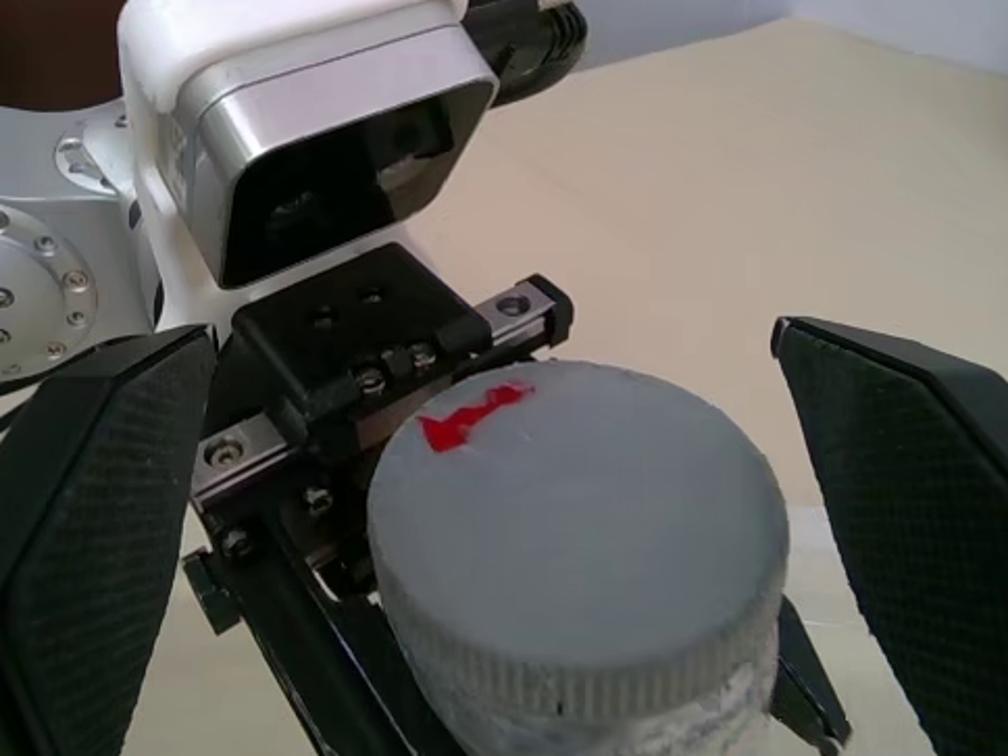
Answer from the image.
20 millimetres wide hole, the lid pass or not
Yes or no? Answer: no
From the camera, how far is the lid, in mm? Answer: 84 millimetres
